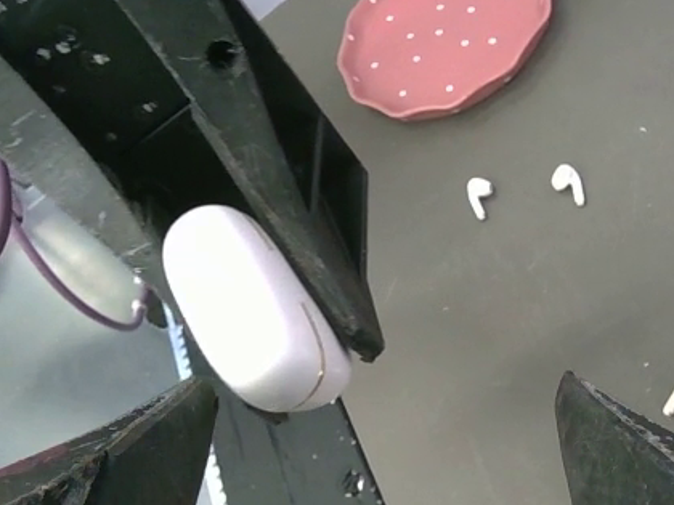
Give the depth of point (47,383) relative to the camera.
65.3 cm from the camera.
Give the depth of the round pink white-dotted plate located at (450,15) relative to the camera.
55.7 cm from the camera.
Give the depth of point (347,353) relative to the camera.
15.4 cm from the camera.
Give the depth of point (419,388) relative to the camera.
43.3 cm from the camera.
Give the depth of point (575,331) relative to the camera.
39.0 cm from the camera.
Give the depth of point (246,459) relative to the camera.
47.9 cm from the camera.
